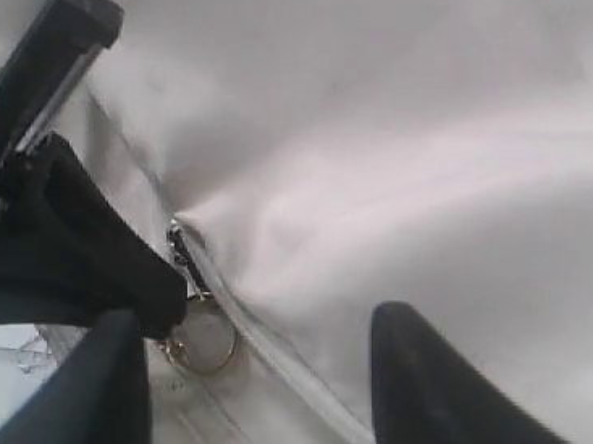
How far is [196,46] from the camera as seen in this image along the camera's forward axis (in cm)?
33.1

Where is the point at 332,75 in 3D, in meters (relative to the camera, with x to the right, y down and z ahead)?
(0.014, -0.059, 0.320)

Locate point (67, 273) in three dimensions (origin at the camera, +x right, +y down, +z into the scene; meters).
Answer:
(-0.073, 0.016, 0.249)

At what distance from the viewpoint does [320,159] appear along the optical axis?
12.25 inches

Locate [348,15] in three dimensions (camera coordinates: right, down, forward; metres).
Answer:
(0.021, -0.085, 0.326)

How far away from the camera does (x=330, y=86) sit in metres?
0.319

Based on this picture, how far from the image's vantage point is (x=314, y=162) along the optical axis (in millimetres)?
311

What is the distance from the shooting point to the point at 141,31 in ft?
1.112

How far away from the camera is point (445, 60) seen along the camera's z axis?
12.19 inches

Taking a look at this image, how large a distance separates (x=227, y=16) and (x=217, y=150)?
61mm

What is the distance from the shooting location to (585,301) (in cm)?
25.2

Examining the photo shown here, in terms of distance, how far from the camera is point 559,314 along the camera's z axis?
0.253 metres

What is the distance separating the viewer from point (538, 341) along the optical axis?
252 mm
